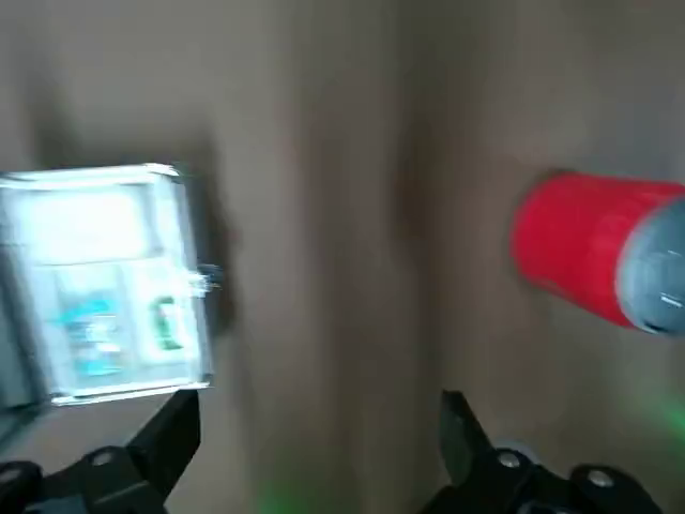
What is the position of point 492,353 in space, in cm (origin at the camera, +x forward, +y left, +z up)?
(67.3, -24.1, -14.8)

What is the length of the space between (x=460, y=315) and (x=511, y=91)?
336 mm

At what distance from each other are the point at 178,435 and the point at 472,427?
0.286 ft

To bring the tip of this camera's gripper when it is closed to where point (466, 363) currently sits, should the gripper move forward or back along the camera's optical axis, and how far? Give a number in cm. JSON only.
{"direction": "forward", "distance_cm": 51.6}

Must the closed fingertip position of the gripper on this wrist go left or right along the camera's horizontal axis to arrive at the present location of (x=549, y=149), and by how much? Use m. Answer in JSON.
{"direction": "right", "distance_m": 0.310}

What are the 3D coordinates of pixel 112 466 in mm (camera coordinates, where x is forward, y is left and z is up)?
(95, 53, -47)

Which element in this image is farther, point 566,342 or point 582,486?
point 566,342

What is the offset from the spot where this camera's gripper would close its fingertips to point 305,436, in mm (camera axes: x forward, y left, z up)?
(512, 54, -229)

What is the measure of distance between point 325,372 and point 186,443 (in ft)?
1.730

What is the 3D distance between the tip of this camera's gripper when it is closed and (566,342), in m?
0.654

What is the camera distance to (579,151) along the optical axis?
0.614 meters

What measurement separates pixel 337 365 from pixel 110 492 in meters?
0.579

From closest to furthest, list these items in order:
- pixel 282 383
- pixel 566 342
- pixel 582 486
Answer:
pixel 582 486 → pixel 282 383 → pixel 566 342

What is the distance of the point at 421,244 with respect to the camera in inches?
24.28

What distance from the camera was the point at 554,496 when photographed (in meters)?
0.093

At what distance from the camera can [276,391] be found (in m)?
0.641

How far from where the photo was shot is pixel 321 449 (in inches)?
26.66

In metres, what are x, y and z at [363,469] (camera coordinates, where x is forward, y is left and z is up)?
(0.694, -0.032, -0.347)

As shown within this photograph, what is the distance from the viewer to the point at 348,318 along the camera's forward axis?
630mm

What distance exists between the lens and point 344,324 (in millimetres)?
631

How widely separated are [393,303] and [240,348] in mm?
238

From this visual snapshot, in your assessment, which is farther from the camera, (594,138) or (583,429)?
(583,429)

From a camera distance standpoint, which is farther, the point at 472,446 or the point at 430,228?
the point at 430,228

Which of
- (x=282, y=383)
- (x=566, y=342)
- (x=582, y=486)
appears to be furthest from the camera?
(x=566, y=342)

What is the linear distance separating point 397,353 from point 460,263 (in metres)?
0.171

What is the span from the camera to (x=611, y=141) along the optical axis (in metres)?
0.617

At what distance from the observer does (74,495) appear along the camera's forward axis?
0.087 m
